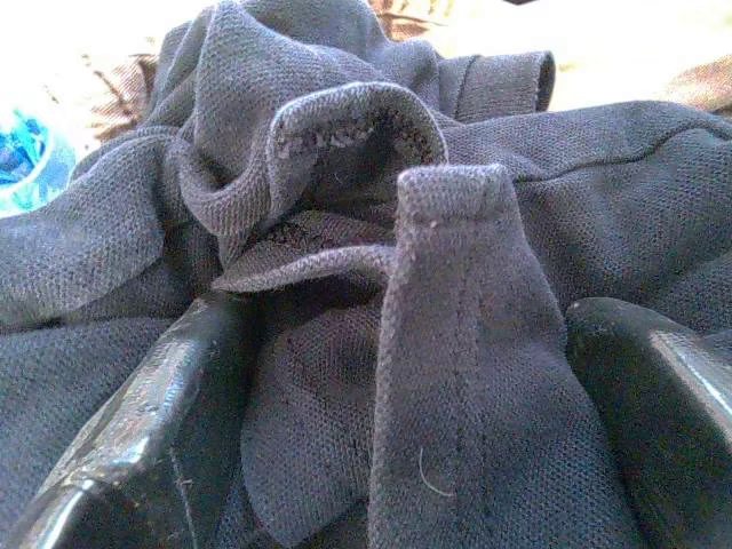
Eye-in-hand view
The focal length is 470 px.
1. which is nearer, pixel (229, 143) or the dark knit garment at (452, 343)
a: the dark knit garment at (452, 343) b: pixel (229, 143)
a
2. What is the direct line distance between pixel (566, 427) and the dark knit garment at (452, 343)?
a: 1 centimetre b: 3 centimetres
b
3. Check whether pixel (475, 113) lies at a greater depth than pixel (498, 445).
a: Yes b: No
a
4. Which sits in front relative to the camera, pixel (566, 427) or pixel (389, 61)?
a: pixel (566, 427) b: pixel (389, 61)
a
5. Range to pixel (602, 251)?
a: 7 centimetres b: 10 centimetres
b
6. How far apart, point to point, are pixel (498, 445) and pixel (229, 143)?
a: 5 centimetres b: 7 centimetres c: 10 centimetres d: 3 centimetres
b
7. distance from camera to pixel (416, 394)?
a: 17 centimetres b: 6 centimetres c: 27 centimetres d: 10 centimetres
b
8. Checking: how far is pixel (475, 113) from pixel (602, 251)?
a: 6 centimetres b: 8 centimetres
a
